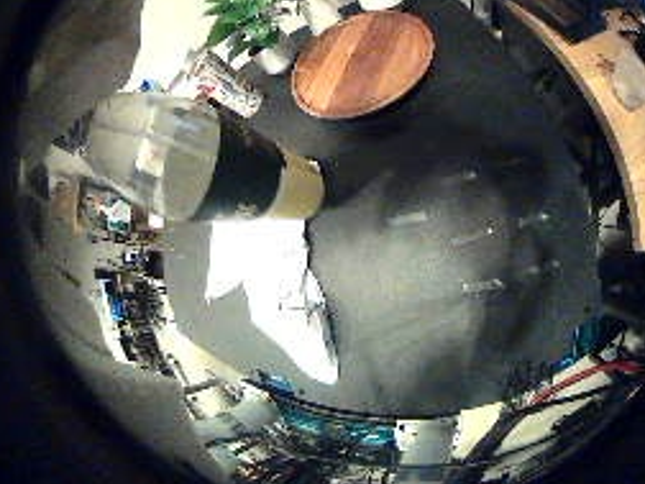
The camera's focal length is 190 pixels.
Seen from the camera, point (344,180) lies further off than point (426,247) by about 5 cm.
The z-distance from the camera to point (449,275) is 20 cm.
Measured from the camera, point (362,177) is 25 cm away.
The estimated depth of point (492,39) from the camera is 10 cm.
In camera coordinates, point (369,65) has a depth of 19 cm.
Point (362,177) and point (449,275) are 17 cm apart.
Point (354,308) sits 27 cm from the camera.
